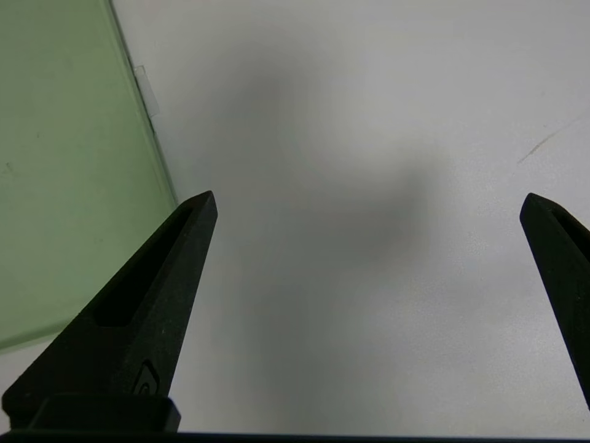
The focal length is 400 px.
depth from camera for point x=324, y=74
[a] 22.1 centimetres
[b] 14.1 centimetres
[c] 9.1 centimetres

[a] 22.1 centimetres

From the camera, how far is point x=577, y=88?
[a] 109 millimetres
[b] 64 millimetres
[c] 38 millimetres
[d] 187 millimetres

[d] 187 millimetres

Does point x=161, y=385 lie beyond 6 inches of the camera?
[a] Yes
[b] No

[b] No

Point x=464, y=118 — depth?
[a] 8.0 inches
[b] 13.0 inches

[a] 8.0 inches

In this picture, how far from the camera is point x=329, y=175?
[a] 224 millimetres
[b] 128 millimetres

[a] 224 millimetres

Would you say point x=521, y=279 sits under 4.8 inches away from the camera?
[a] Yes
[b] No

[b] No

